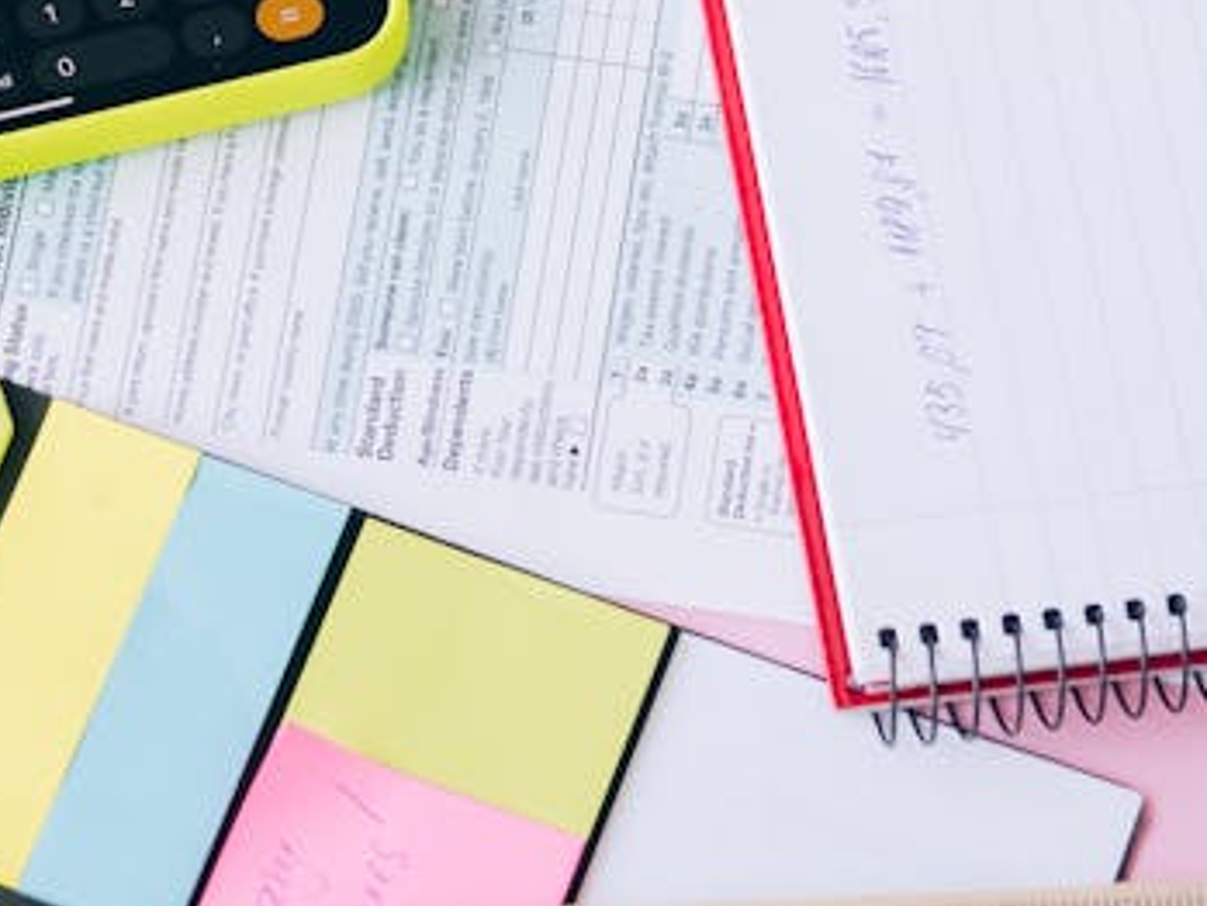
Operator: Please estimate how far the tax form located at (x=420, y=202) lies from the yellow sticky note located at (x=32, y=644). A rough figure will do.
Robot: 10cm
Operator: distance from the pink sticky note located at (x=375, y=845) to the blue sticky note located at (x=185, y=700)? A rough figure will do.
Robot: 4cm
